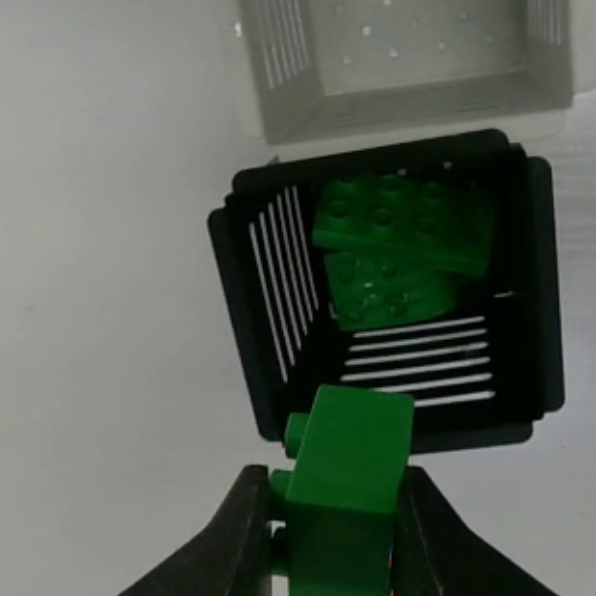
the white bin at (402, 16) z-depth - 26.2 cm.
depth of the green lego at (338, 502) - 12.8 cm.
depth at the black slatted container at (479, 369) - 24.3 cm.
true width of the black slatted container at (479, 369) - 8.5 cm.
